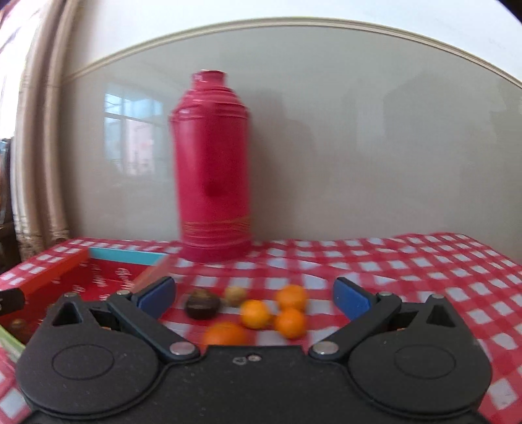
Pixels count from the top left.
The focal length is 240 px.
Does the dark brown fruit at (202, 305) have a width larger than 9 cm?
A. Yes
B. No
B.
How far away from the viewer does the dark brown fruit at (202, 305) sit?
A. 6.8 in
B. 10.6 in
B.
